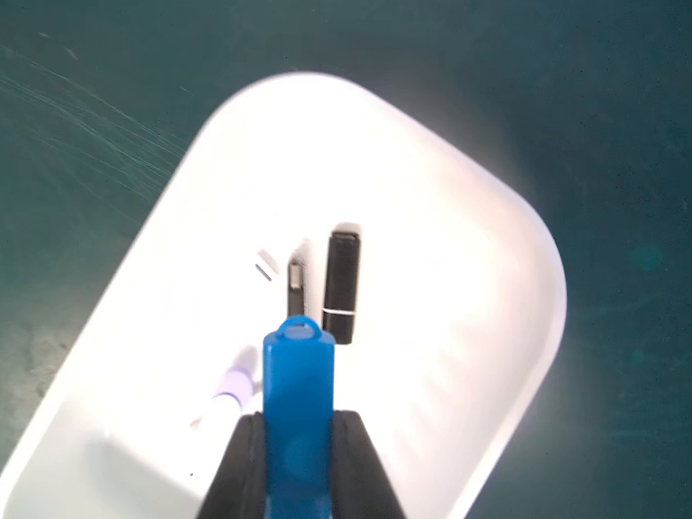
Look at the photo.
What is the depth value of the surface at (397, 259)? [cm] About 22.8 centimeters.
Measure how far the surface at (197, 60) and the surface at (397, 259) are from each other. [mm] About 157 millimeters.
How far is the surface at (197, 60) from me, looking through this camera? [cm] About 19.8 centimeters.
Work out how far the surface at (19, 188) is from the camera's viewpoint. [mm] About 182 millimeters.
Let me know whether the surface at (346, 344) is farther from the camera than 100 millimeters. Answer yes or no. Yes.
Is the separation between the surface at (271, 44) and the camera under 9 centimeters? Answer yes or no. No.
